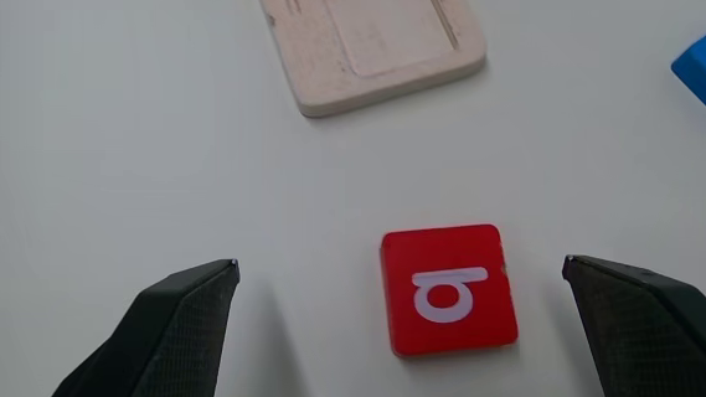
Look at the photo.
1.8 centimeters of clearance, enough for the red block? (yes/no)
No.
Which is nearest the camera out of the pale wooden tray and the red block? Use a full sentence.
Between the pale wooden tray and the red block, the one that comes first in depth is the red block.
